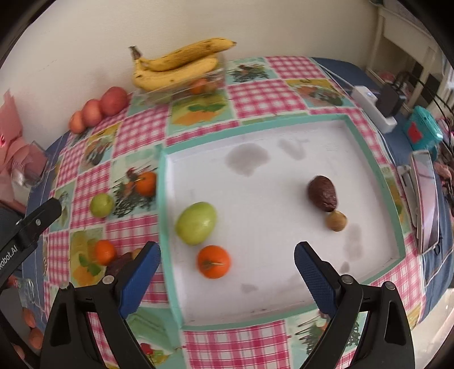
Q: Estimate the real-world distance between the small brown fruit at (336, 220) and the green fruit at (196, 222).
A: Around 151 mm
